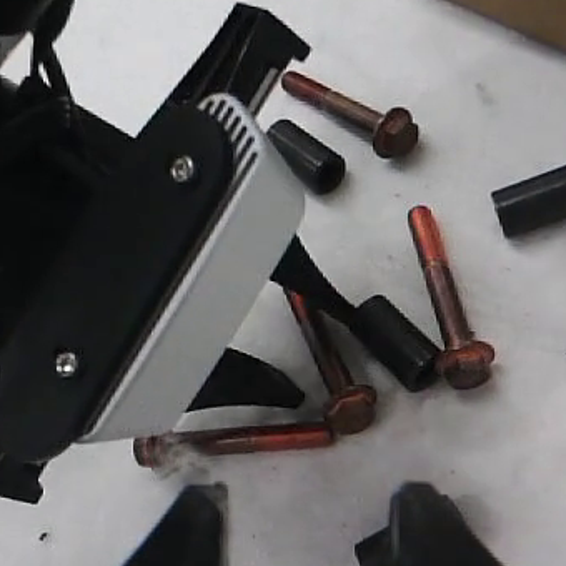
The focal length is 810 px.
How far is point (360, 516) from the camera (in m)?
0.277
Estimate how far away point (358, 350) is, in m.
0.301
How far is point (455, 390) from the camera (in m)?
0.283
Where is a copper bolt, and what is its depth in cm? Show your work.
Position in the image: (153, 451)
Endpoints: (135, 454), (332, 430)
Apparent size = √((332 − 135)² + (454 − 430)²) = 198 px
Real size ≈ 7.5 cm
Distance = focal length × real size / apparent size = 810 × 7.5 / 198 = 30.7 cm
